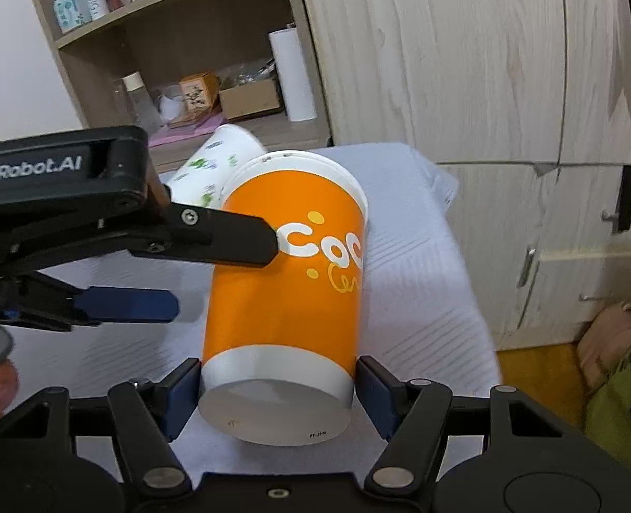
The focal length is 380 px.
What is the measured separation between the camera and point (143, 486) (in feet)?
0.160

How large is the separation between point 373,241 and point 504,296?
64.8 centimetres

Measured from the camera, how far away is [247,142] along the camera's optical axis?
295 mm

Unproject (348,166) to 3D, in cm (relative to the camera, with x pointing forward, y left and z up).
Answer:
(36.4, -3.2, 8.6)

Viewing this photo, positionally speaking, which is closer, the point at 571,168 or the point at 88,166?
the point at 88,166

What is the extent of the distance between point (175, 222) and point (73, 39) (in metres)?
0.727

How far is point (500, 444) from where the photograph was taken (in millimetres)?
64

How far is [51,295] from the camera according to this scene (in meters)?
0.157

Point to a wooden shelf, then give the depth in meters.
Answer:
(188, 37), 0.801 meters

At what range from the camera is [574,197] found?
61.1 centimetres

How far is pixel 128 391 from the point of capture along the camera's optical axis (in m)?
0.084

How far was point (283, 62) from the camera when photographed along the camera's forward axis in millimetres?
640

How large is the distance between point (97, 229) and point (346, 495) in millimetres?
95

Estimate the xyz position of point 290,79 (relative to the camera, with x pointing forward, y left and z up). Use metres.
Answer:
(0.662, 0.040, 0.326)

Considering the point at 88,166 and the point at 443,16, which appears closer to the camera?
the point at 88,166

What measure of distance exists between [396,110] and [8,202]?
0.571 meters

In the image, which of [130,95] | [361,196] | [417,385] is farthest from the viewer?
[130,95]

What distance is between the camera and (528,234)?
674 mm

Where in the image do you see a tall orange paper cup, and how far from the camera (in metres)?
[287,292], 0.135 metres
